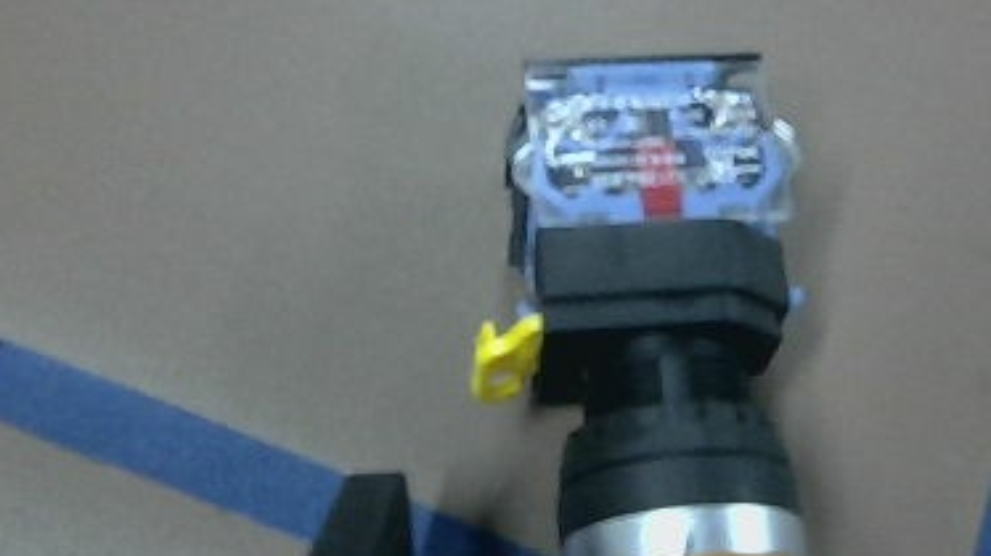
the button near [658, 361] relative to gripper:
Left: 0.8 centimeters / up: 2.4 centimeters / back: 0.7 centimeters
